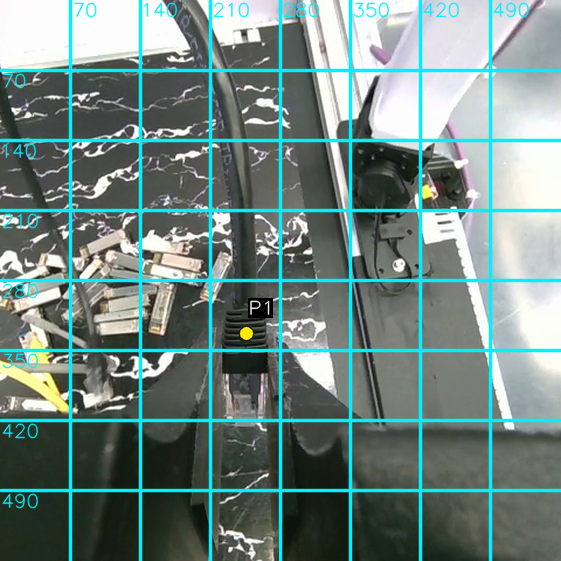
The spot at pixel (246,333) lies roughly 26 mm from the fingertips.
